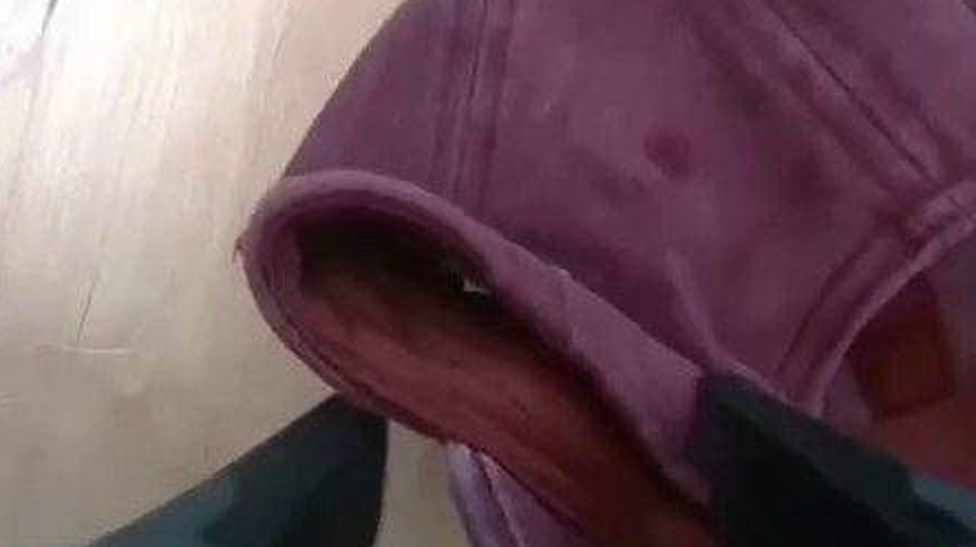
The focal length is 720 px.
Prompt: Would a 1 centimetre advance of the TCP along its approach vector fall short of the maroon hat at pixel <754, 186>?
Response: yes

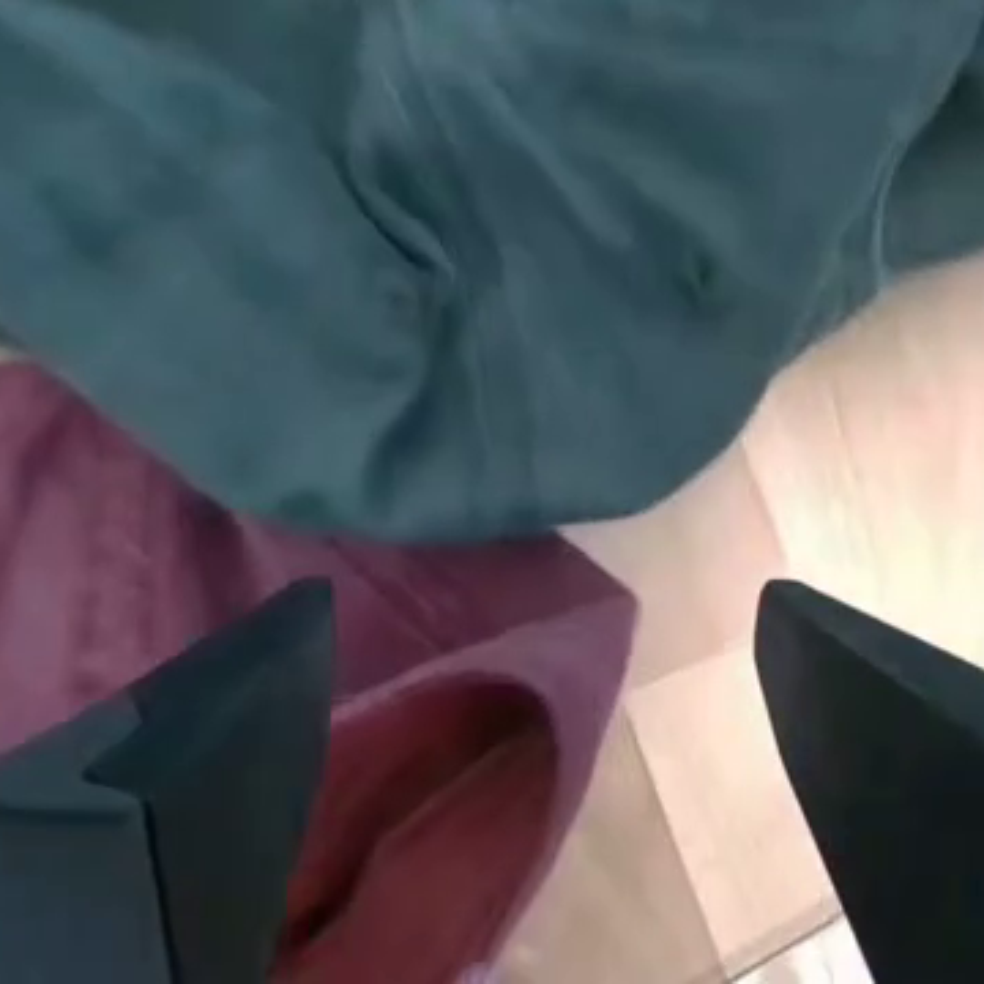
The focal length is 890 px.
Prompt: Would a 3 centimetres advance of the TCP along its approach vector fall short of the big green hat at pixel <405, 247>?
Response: yes

